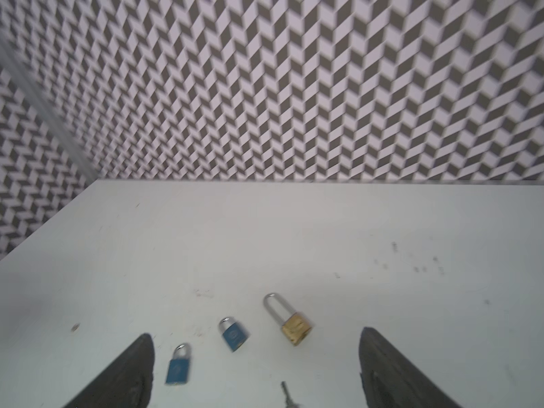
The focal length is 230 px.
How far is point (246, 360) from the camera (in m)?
0.28
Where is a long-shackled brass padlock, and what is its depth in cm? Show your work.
Location: (295, 327)
Endpoints: (268, 294), (304, 337)
Size in pixels = sqrt((304 - 268)^2 + (337 - 294)^2) = 56 px
Physical size: about 7.3 cm
Depth = focal length * physical size / size in pixels = 230 * 7.3 / 56 = 30.0 cm
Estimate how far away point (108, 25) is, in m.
0.45
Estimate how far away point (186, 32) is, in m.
0.42
